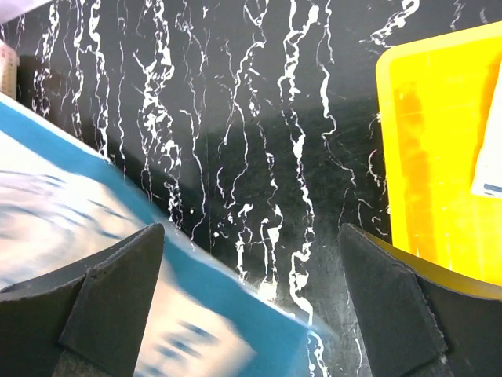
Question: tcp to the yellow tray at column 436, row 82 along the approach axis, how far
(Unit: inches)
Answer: About 8.0 inches along the axis.

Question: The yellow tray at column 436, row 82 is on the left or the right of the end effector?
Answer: Right!

